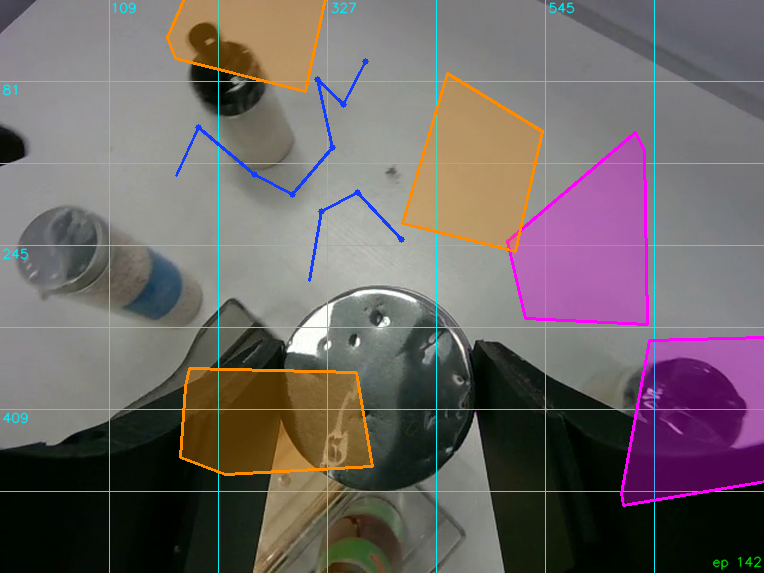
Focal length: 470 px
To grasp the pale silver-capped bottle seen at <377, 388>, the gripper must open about 0.053m.
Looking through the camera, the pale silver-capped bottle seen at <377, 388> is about 0.130m away.
